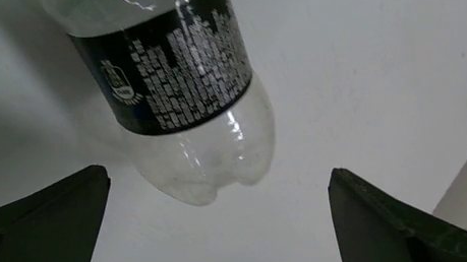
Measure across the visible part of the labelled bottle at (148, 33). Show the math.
Actual span ~ 5.1 cm
Opposite edges: (81, 54), (232, 8)
Span in the image = sqrt((232 - 81)**2 + (54 - 8)**2) = 158 px
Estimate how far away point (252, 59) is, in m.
0.230
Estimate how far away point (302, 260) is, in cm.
41.7
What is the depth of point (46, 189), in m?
0.115
